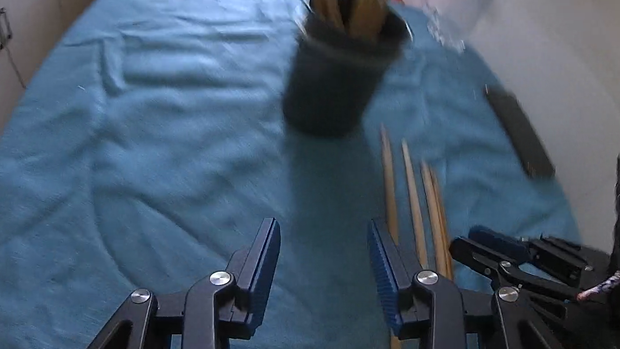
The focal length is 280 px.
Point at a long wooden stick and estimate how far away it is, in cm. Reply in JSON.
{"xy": [387, 159], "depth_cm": 23.5}
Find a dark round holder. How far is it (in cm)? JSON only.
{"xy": [337, 70], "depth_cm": 17.4}
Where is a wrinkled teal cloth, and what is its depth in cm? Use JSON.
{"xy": [145, 153], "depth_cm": 17.6}
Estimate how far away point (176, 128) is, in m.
0.197
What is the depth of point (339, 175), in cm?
21.4
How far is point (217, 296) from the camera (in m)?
0.068
